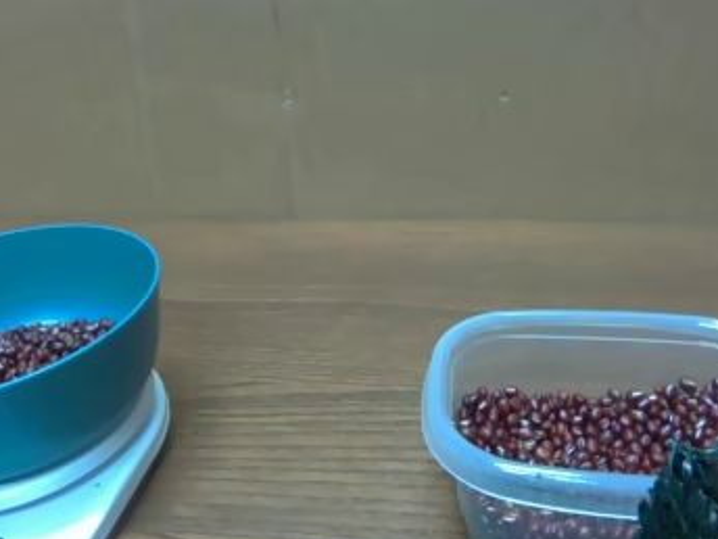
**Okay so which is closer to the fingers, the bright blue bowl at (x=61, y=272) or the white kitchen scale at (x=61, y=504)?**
white kitchen scale

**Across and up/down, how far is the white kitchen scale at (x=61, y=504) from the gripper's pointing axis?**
12.4 cm to the left; 17.2 cm down

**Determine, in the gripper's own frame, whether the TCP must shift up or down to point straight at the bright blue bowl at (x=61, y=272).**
down

